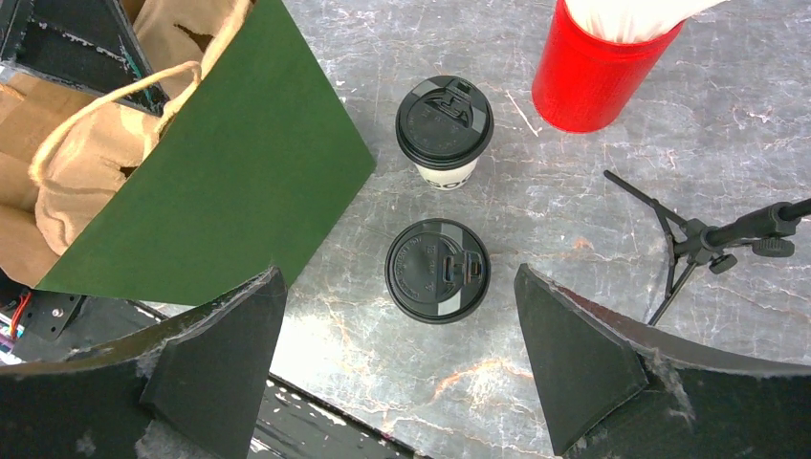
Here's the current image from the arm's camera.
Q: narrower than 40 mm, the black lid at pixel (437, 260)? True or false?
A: False.
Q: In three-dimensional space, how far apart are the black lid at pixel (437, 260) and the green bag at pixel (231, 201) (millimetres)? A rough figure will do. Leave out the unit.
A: 166
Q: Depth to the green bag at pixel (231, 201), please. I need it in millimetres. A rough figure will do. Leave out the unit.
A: 305
